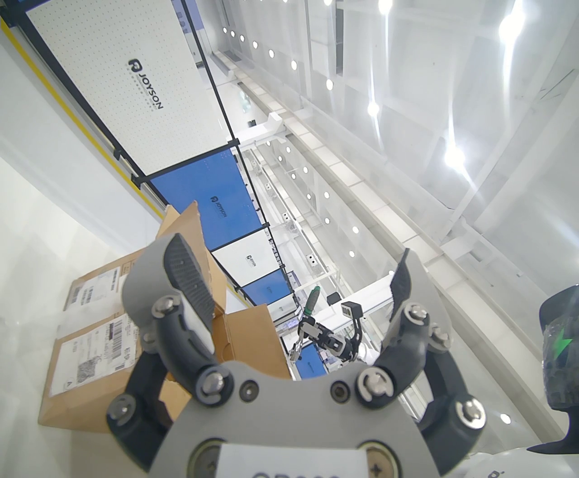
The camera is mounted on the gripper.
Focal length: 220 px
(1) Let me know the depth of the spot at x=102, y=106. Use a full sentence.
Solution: The depth at the spot at x=102, y=106 is 171 cm.
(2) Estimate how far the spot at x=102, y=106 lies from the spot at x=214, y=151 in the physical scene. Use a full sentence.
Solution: Taking depth into account, the spot at x=214, y=151 and the spot at x=102, y=106 are 102 cm apart.
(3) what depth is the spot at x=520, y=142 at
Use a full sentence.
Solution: The depth of the spot at x=520, y=142 is 287 cm.
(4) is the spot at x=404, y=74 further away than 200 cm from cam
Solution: Yes
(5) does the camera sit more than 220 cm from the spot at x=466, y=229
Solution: Yes
